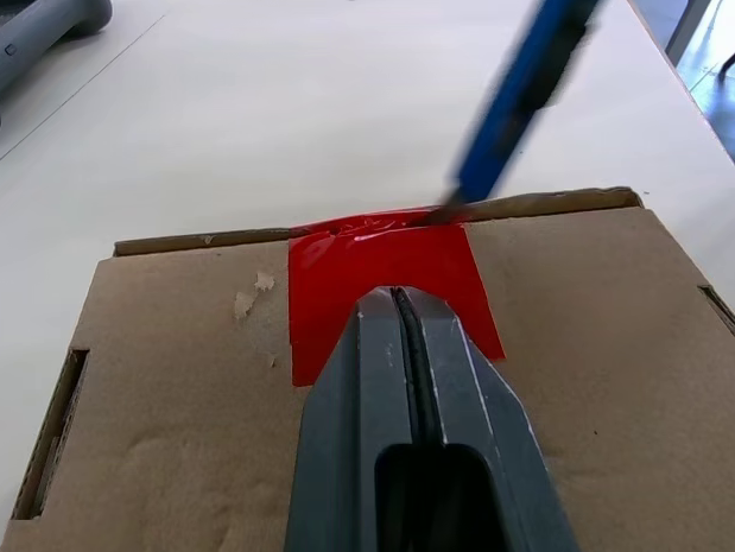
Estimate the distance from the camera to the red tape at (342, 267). About 4.5 in.
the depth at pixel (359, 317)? About 3.0 in.
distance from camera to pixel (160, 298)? About 4.4 in.
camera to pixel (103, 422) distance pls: About 3.7 in.
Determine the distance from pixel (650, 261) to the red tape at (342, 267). About 3.0 in.
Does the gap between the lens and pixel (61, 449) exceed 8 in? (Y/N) N.
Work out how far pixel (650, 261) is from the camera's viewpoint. About 4.6 in.
